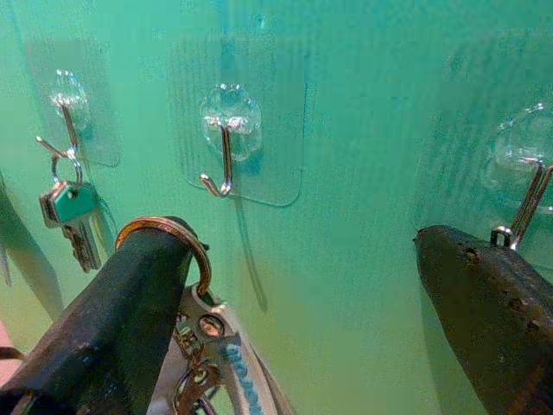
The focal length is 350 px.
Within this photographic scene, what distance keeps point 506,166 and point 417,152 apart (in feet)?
0.073

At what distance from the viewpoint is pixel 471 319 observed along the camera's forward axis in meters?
0.075

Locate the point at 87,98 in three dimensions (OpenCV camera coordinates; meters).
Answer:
(-0.085, -0.047, 0.158)

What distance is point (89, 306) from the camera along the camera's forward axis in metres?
0.061

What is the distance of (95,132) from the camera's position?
16.5 centimetres

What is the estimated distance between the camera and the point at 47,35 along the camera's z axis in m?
0.155

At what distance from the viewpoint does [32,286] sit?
10.85 inches

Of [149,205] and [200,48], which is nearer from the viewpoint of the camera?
[200,48]

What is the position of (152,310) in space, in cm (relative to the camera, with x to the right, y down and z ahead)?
(-2.5, 2.2, 7.0)

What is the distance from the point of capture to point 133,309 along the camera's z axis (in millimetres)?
64

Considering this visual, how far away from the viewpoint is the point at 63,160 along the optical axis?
186 mm

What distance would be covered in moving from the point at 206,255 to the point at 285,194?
4.5 centimetres

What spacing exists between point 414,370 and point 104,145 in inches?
6.48

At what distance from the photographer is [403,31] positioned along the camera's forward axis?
0.089 m

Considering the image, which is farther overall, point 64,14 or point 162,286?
point 64,14

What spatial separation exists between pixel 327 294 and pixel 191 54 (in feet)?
0.335

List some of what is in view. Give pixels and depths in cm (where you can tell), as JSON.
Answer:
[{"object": "keys", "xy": [219, 363], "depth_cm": 9.9}, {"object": "brass key ring", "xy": [182, 233]}]

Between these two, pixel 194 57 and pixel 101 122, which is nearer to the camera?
pixel 194 57
